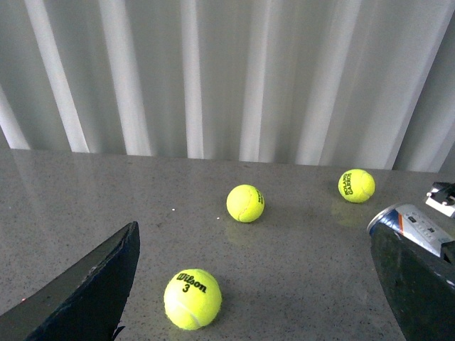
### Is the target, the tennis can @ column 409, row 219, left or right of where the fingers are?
Right

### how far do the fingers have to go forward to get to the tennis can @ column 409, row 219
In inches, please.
About 9 inches

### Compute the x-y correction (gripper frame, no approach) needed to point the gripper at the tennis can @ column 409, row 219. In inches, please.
Right: 10 inches and down: 7 inches

